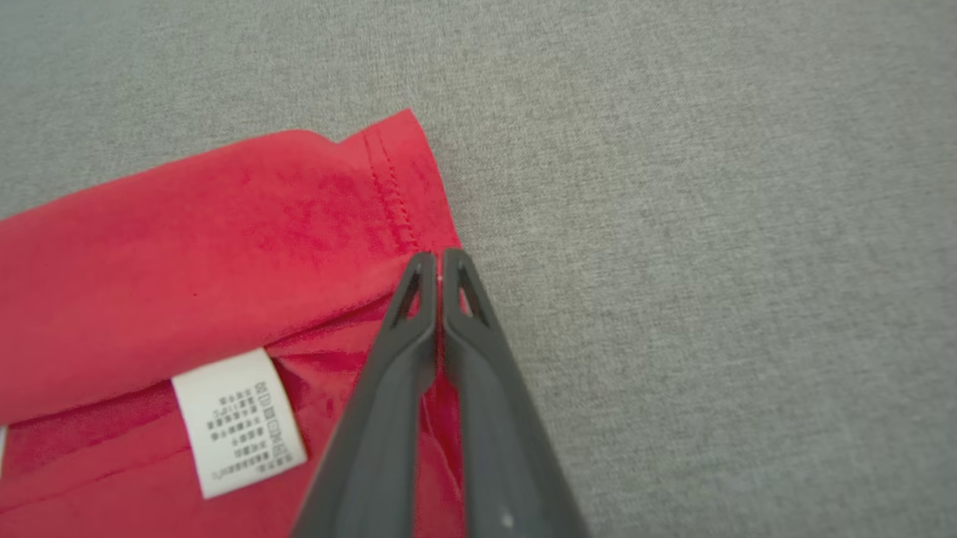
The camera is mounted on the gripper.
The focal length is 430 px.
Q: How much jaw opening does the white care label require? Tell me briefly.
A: Somewhere near 2.5 cm.
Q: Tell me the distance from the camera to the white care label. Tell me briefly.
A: Roughly 10.5 cm.
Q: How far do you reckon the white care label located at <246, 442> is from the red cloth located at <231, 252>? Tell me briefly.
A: approx 5.0 cm
